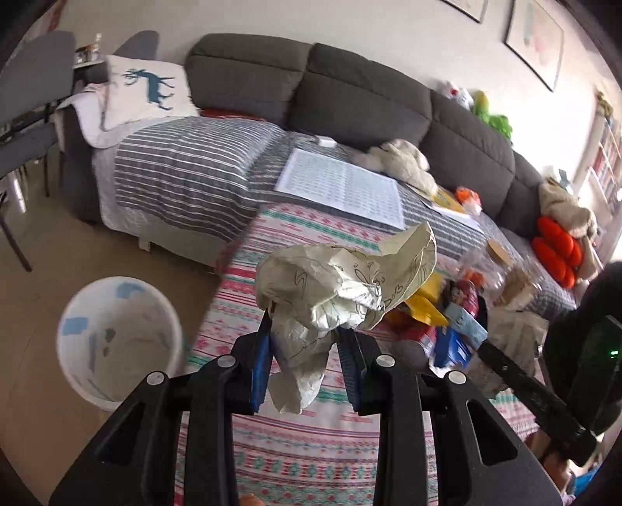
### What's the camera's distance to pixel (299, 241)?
Somewhere near 417 millimetres.

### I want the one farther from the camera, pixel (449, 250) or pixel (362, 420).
That's pixel (449, 250).

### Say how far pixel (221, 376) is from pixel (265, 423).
Roughly 176 millimetres.

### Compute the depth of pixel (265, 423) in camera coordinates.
Around 193 millimetres.

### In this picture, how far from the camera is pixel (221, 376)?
Estimated at 68 millimetres.

